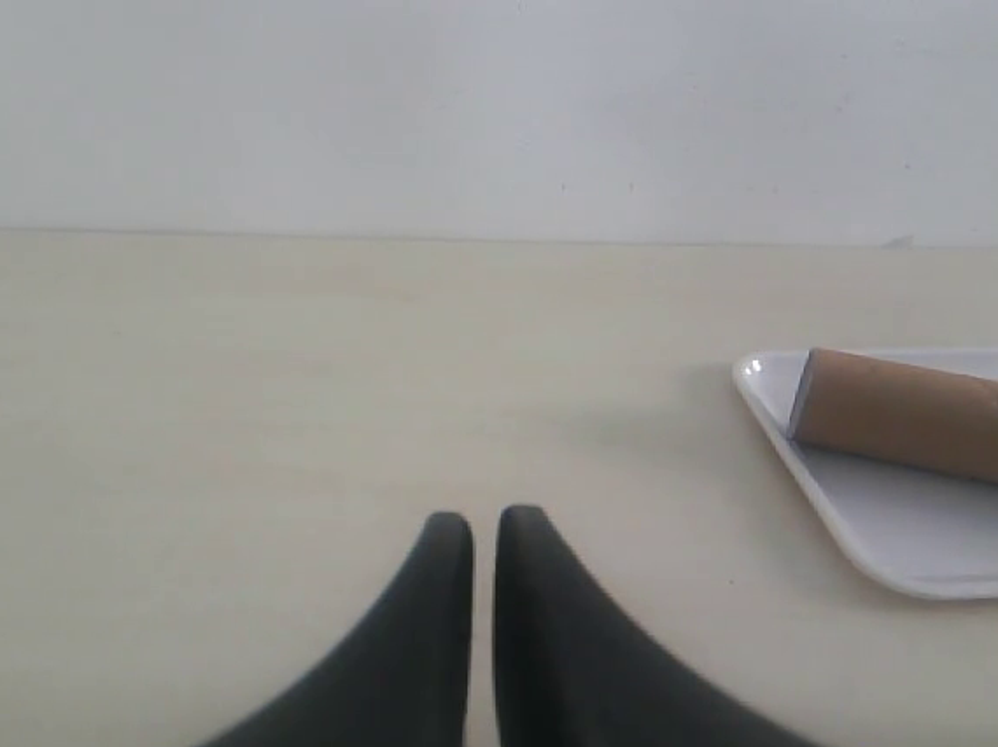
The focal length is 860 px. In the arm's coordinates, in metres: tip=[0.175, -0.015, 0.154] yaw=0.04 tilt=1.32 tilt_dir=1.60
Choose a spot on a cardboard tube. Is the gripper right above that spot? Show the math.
Cardboard tube: at (951, 424)
Where the gripper would land: below the picture
Error right in the picture ~ 0.224 m
Error up in the picture ~ 0.245 m
Picture right, in the arm's axes = (cos(yaw), sin(yaw)) = (cos(0.04), sin(0.04)) = (0.999, 0.040)
Picture up, in the arm's axes = (-sin(yaw), cos(yaw)) = (-0.040, 0.999)
Move = error right * picture right + error up * picture up = 0.224 * (0.999, 0.040) + 0.245 * (-0.040, 0.999) = (0.214, 0.254) m
Target = tip + move = (0.175, -0.015) + (0.214, 0.254) = (0.389, 0.239) m
Length of the move = sqrt(0.214**2 + 0.254**2) = 0.332 m
Lined up (within 0.02 m)? 0.332 >= 0.02, so no
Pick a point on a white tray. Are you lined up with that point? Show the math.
White tray: at (928, 534)
Where the gripper would land: below the picture
Error right in the picture ~ 0.209 m
Error up in the picture ~ 0.207 m
Picture right, in the arm's axes = (cos(yaw), sin(yaw)) = (cos(0.04), sin(0.04)) = (0.999, 0.040)
Picture up, in the arm's axes = (-sin(yaw), cos(yaw)) = (-0.040, 0.999)
Move = error right * picture right + error up * picture up = 0.209 * (0.999, 0.040) + 0.207 * (-0.040, 0.999) = (0.201, 0.215) m
Target = tip + move = (0.175, -0.015) + (0.201, 0.215) = (0.376, 0.200) m
Length of the move = sqrt(0.201**2 + 0.215**2) = 0.294 m
Lined up (within 0.02 m)? 0.294 >= 0.02, so no
